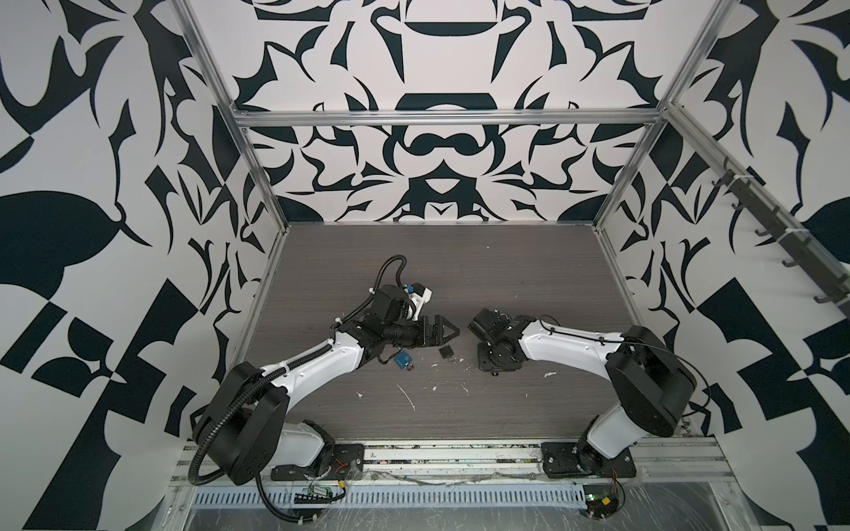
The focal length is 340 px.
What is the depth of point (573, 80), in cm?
90.5
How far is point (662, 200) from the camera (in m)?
0.974
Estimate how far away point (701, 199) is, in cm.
83.4
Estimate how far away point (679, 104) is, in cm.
90.1
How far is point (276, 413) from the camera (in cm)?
42.9
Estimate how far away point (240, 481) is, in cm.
42.8
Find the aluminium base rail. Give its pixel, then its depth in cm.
(383, 462), 76.7 cm
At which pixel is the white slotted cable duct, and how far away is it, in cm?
(354, 496), 71.8 cm
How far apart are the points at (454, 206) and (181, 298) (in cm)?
86.0
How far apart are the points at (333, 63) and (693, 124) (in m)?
0.921
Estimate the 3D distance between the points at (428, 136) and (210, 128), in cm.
59.5
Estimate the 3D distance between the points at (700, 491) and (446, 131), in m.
1.074
